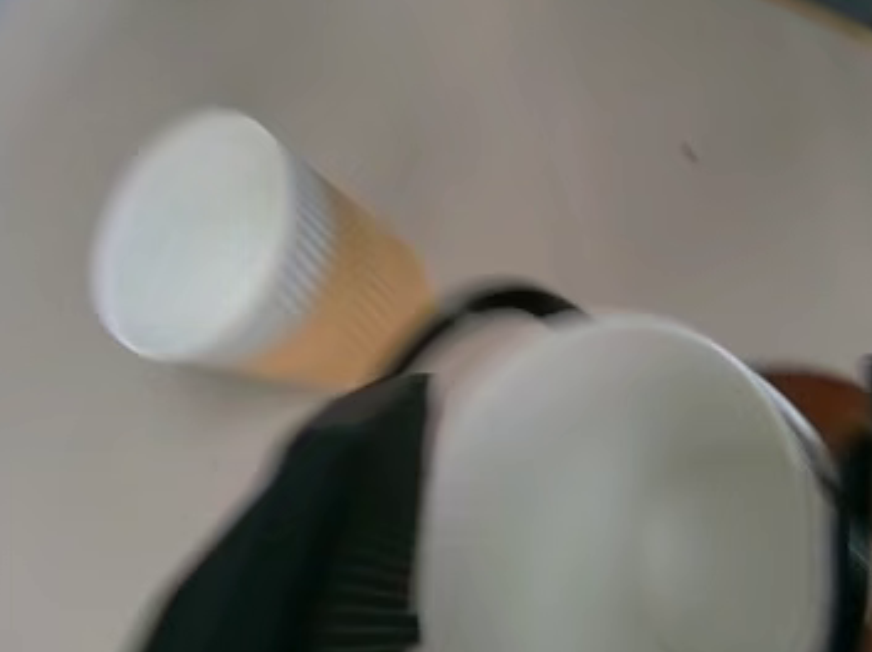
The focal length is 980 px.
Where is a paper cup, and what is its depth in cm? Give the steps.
Pixel: (233, 263)
Edges: (177, 362), (323, 181)
Apparent size = √((323 − 177)² + (362 − 181)²) = 233 px
True size ≈ 6.3 cm
Distance = focal length × true size ÷ apparent size = 980 × 6.3 ÷ 233 = 26.5 cm
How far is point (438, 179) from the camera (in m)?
0.327
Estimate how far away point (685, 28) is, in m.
0.299
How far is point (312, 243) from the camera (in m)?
0.267
